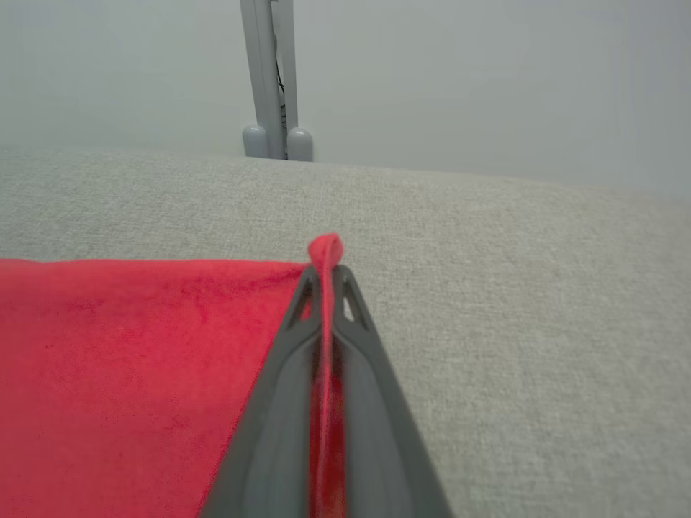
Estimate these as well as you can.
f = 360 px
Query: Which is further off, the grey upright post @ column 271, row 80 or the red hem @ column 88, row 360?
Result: The grey upright post
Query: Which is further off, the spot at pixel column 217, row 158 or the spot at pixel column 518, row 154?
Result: The spot at pixel column 518, row 154
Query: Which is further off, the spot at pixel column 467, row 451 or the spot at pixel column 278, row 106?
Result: The spot at pixel column 278, row 106
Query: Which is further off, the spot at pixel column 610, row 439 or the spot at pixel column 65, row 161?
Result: The spot at pixel column 65, row 161
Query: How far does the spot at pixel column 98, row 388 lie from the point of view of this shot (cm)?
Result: 12.2 cm
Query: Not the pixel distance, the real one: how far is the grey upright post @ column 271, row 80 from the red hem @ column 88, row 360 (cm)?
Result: 45.7 cm
